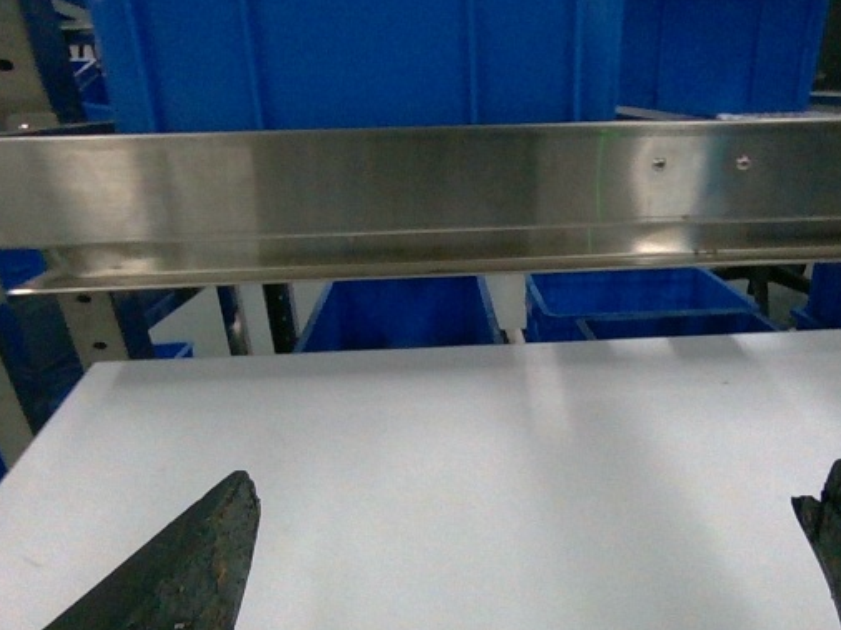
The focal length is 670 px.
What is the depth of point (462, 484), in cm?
40.9
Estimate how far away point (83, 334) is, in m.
0.58
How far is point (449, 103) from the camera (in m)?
0.43
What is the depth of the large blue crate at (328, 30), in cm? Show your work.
Physical size ≈ 31.7 cm
Endpoints: (97, 30), (619, 30)
Size in the image = 619 - 97 = 522 px
Distance from the camera = focal length · physical size / size in the image = 670 · 31.7 / 522 = 40.7 cm
